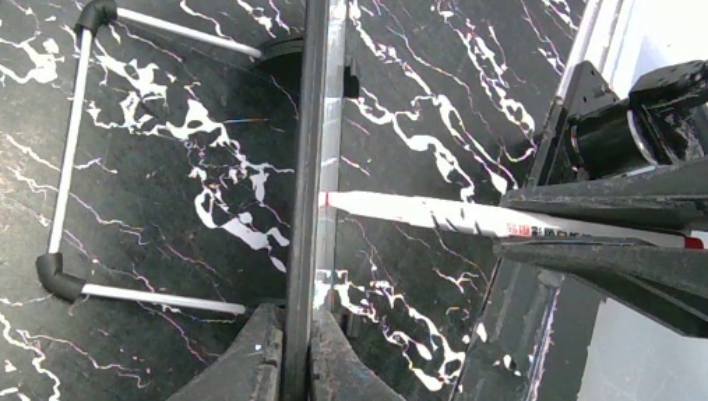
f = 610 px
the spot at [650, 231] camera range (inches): 8.2
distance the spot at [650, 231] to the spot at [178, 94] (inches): 9.5
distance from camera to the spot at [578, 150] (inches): 21.4
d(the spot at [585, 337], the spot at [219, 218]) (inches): 13.4
